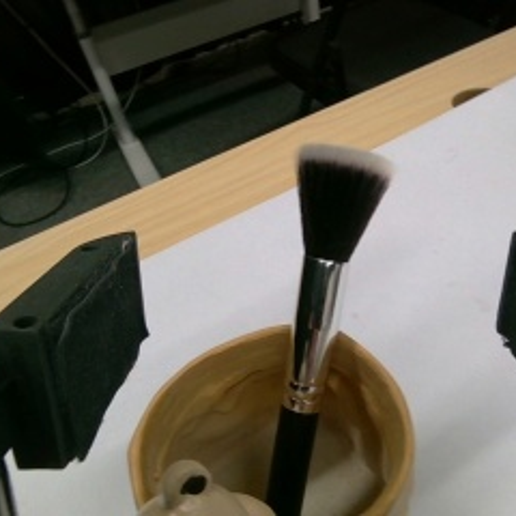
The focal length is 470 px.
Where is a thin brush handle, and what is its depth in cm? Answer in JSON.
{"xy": [297, 424], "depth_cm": 13.6}
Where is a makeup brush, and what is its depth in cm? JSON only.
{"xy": [345, 175], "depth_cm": 12.2}
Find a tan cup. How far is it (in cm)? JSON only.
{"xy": [209, 422], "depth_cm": 16.0}
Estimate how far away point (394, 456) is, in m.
0.128
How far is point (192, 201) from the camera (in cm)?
32.5
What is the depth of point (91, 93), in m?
1.526
